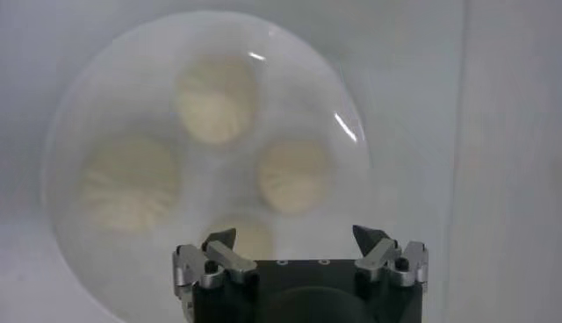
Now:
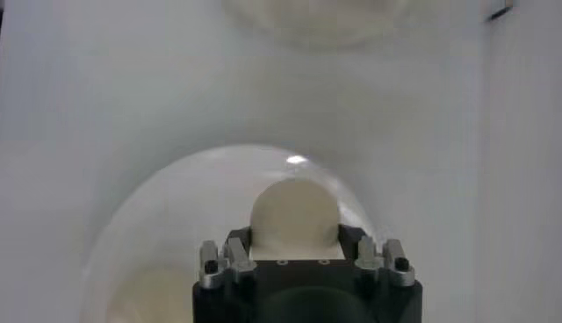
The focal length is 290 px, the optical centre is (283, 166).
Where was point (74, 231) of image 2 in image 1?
[36, 87]
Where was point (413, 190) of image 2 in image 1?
[401, 99]
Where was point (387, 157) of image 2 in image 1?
[378, 62]
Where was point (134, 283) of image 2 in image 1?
[110, 154]
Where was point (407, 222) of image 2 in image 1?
[395, 130]
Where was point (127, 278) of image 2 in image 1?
[102, 147]
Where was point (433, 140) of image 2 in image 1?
[421, 53]
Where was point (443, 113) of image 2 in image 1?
[432, 28]
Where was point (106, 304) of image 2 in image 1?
[76, 172]
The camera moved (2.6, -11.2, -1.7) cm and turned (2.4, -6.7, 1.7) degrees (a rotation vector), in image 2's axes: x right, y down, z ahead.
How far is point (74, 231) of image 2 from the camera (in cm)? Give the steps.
In image 1: (36, 87)
Lens distortion: small
Corrected for the turn = (36, 87) rotated by (-2.4, 6.7, -1.7) degrees = (90, 112)
Parallax in y = 112 - 231 = -119 px
Pixels from centre = 112 - 166 = -54 px
Depth = (focal length * move down - pixels from centre * move ahead) / parallax = (290 * (-11.2) - (-54) * (-1.7)) / (-119) = (-3248 - 91.8) / (-119) = -3339.8 / (-119) = 28.1 cm
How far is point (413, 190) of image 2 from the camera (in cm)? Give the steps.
In image 1: (401, 99)
Lens distortion: small
Corrected for the turn = (401, 99) rotated by (-2.4, 6.7, -1.7) degrees = (439, 104)
Parallax in y = 104 - 190 = -86 px
Pixels from centre = 104 - 166 = -62 px
Depth = (focal length * move down - pixels from centre * move ahead) / parallax = (290 * (-11.2) - (-62) * (-1.7)) / (-86) = (-3248 - 105.4) / (-86) = -3353.4 / (-86) = 39.0 cm
